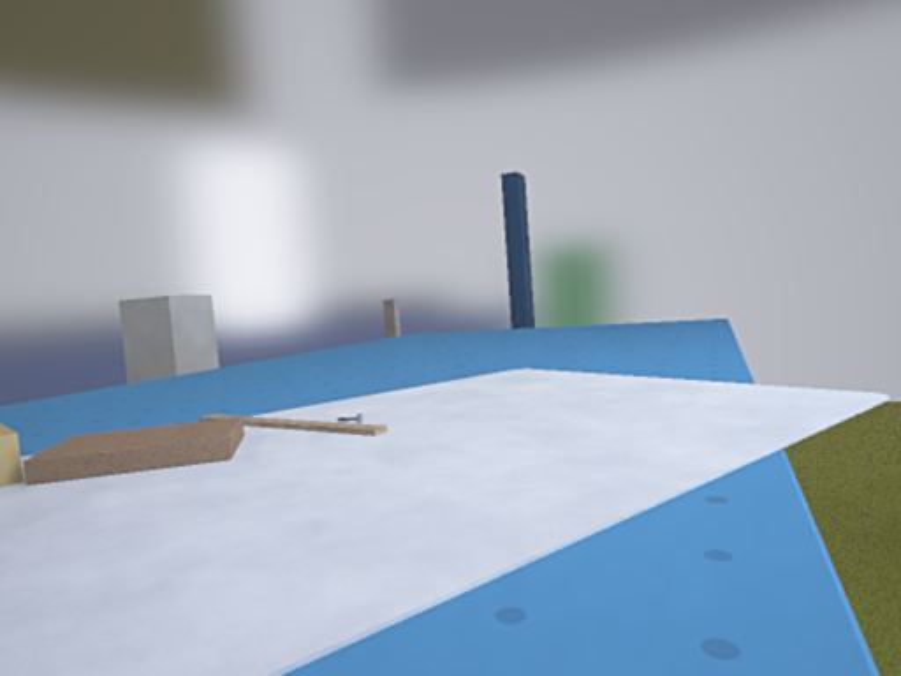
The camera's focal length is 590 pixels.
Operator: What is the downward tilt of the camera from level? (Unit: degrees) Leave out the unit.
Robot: 4
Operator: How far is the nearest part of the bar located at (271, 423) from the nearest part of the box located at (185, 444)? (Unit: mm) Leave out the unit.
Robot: 28
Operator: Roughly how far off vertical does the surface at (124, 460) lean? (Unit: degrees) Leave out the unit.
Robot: 0
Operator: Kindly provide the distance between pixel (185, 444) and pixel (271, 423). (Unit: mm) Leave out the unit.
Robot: 97
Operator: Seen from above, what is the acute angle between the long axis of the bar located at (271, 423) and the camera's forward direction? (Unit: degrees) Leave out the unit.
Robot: 58
